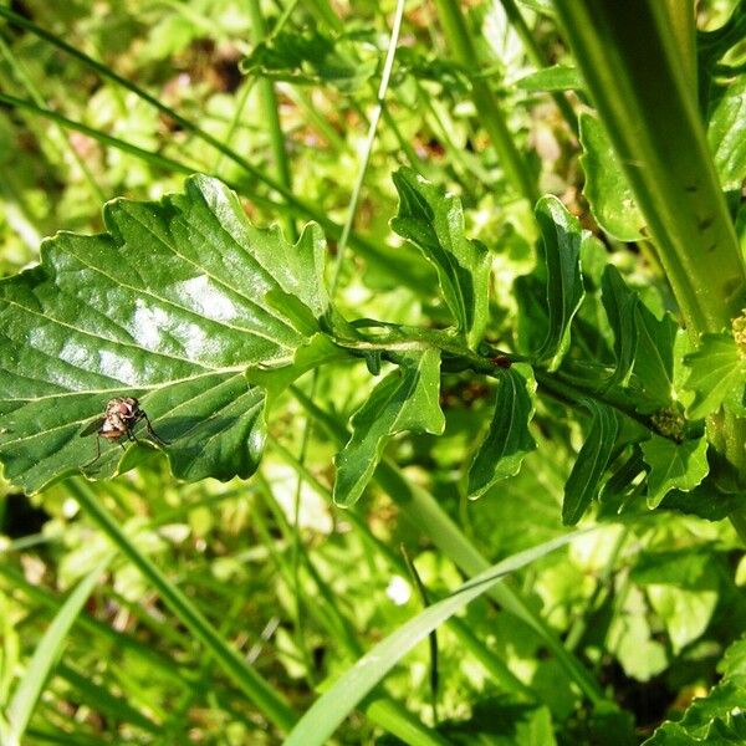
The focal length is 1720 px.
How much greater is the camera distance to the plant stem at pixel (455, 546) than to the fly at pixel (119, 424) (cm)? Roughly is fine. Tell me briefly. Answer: The plant stem at pixel (455, 546) is 5 cm farther back.
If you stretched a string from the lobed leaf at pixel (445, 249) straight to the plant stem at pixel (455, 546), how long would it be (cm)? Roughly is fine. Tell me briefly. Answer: Somewhere around 6 cm.
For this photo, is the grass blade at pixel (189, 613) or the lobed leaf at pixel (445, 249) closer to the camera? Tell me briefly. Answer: That's the lobed leaf.
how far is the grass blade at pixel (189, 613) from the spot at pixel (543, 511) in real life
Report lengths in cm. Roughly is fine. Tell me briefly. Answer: Close to 7 cm.
